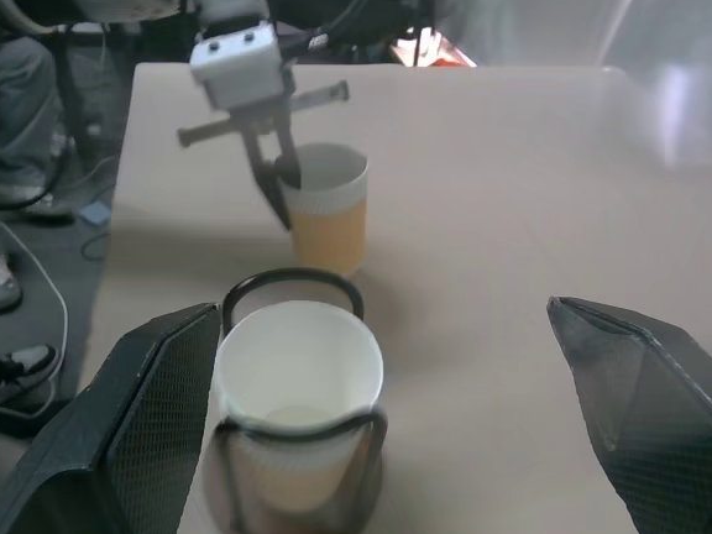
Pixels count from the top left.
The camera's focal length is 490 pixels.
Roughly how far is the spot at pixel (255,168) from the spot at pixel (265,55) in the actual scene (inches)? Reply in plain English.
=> In the real scene, the spot at pixel (255,168) and the spot at pixel (265,55) are separated by 3.2 in, point to point.
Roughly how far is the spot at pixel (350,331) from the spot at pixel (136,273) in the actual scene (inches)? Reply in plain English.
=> In the real scene, the spot at pixel (350,331) and the spot at pixel (136,273) are separated by 9.1 in, point to point.
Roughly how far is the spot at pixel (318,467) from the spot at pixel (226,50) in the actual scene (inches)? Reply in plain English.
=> In the real scene, the spot at pixel (318,467) and the spot at pixel (226,50) are separated by 9.2 in, point to point.
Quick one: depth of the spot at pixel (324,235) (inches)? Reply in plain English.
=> Looking through the camera, the spot at pixel (324,235) is about 14.3 in away.
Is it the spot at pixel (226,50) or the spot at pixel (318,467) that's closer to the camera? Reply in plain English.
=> Looking at the spot at pixel (226,50) and the spot at pixel (318,467), the camera sits closer to the spot at pixel (318,467).
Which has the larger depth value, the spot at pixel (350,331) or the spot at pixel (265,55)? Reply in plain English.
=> From the camera's viewpoint, the farther of the spot at pixel (350,331) and the spot at pixel (265,55) is the spot at pixel (265,55).
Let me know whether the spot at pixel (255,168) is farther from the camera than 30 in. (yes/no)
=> No
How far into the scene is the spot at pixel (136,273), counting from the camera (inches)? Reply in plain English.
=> In camera coordinates, the spot at pixel (136,273) has a depth of 15.1 in.
